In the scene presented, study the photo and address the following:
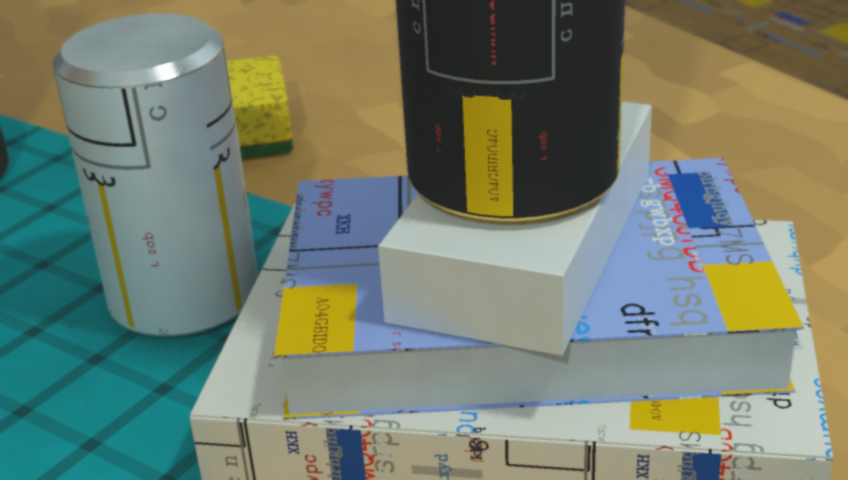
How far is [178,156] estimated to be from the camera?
1.559 feet

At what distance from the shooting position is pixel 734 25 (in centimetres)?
296.5

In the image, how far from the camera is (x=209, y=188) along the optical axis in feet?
1.607

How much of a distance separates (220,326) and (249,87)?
17.7 centimetres

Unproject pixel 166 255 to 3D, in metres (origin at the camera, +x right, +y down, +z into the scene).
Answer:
(-0.103, 0.006, 0.495)

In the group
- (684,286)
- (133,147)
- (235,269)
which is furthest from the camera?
(235,269)

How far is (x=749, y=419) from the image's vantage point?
0.410 meters

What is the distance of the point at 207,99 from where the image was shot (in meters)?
0.475

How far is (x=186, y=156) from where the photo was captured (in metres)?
0.477

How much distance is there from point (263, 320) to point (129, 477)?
76mm

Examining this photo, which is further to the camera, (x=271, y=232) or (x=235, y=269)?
(x=271, y=232)

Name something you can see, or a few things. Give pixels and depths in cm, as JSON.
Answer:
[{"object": "can", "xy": [159, 171], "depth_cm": 47.5}]

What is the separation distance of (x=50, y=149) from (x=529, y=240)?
370 mm

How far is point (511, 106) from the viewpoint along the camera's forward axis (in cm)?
38.1

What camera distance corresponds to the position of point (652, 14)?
120.13 inches

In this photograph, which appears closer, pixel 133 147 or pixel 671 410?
pixel 671 410

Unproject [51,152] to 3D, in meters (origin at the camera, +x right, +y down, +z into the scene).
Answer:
(-0.203, -0.048, 0.675)
